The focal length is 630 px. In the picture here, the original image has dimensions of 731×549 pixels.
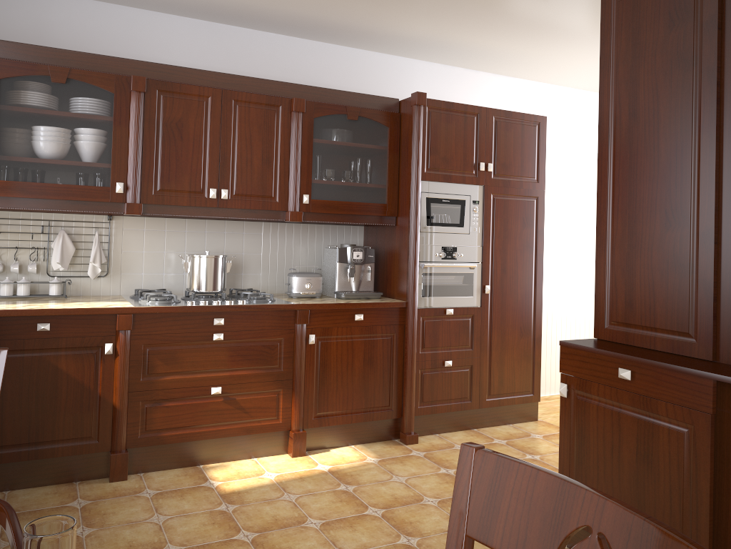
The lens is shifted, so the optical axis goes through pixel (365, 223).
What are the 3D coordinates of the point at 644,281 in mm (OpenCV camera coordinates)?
(1019, 209, 2307)

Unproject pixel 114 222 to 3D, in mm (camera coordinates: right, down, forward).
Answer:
(-1405, -7, 3534)

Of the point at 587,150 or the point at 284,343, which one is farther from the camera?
the point at 587,150

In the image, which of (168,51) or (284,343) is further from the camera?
(168,51)

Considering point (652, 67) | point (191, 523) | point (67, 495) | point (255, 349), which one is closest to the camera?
point (652, 67)

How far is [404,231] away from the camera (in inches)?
148

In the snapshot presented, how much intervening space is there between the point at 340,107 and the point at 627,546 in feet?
10.8

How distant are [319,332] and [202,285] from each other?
0.68 m

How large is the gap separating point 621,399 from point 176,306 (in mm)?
2027

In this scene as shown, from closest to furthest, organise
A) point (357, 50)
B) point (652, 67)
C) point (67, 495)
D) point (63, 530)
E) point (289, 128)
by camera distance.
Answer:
point (63, 530), point (652, 67), point (67, 495), point (289, 128), point (357, 50)

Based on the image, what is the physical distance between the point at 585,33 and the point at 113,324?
3.10 metres

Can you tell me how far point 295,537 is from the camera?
2449 millimetres

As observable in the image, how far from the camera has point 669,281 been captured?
87.1 inches

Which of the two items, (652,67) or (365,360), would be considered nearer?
(652,67)

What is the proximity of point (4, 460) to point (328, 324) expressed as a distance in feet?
5.35

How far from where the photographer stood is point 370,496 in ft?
9.41

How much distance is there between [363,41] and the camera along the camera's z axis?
4.08 metres

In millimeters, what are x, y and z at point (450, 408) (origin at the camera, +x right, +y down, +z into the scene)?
(520, 1124, 3849)

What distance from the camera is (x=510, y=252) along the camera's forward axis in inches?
160

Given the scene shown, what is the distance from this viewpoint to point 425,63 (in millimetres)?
4475

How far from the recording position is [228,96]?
3.37m

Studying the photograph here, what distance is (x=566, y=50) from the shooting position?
4.13 m

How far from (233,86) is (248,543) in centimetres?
221
